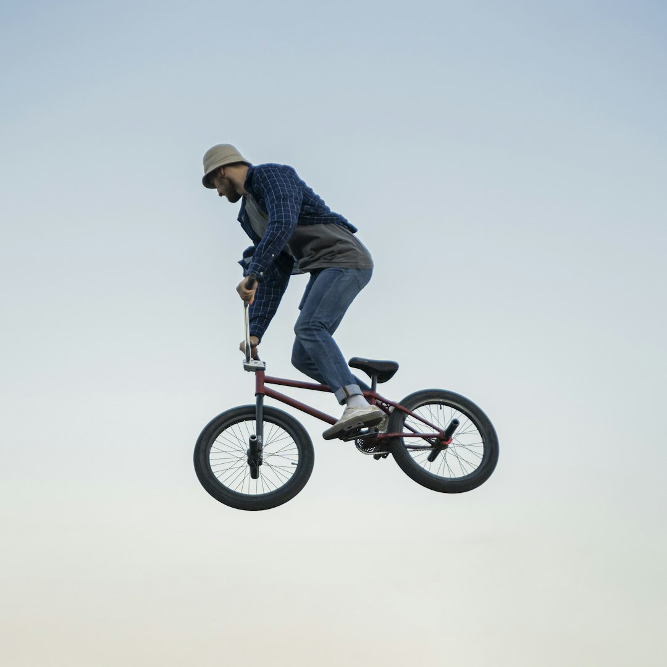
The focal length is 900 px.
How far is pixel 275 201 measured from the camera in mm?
6191

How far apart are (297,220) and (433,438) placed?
6.11 feet

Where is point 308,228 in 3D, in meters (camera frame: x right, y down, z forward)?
(-0.18, -0.76, 6.50)

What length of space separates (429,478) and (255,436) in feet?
4.16

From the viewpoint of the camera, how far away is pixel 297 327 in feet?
21.0

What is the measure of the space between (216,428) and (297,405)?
23.7 inches

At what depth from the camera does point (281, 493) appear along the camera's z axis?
6.19 metres

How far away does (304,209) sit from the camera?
648cm

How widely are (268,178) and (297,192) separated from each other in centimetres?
22

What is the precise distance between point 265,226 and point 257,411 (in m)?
1.35

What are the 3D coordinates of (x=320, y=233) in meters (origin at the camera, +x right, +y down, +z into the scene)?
(-0.09, -0.72, 6.50)

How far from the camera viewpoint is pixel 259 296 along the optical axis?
6914 millimetres

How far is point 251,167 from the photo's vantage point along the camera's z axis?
643cm

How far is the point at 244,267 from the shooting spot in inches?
273

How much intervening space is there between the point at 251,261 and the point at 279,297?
897 mm

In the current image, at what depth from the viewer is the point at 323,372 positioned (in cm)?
631

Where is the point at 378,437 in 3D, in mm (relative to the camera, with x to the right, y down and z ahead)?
(324, 742, 6422)

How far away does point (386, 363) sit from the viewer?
21.9 feet
